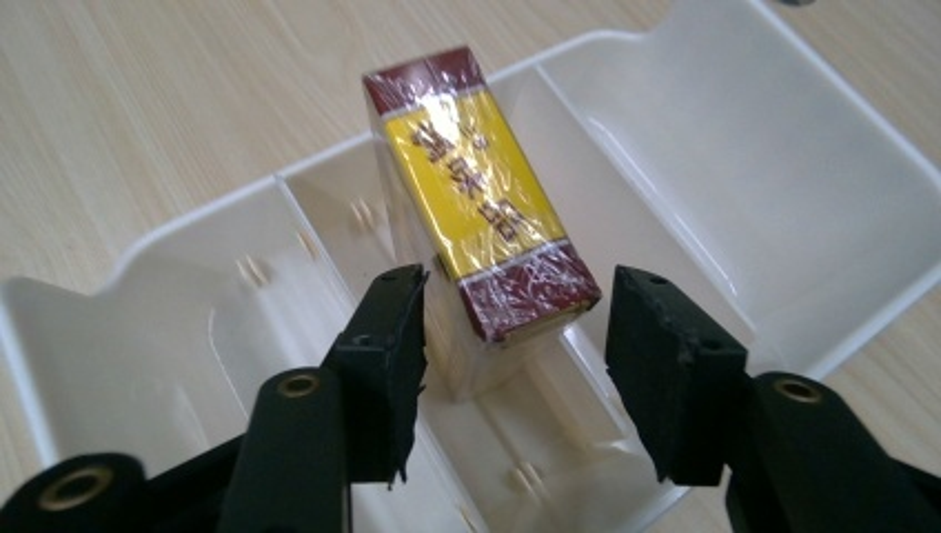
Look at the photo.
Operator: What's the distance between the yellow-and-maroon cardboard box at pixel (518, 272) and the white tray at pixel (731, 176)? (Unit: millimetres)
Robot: roughly 158 millimetres
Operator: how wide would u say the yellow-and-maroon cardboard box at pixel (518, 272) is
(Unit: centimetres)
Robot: roughly 2.3 centimetres
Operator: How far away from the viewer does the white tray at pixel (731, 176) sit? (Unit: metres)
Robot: roughly 0.203 metres
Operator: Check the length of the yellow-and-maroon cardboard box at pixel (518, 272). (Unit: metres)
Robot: roughly 0.057 metres
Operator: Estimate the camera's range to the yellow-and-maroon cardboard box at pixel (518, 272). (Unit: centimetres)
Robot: roughly 8.8 centimetres
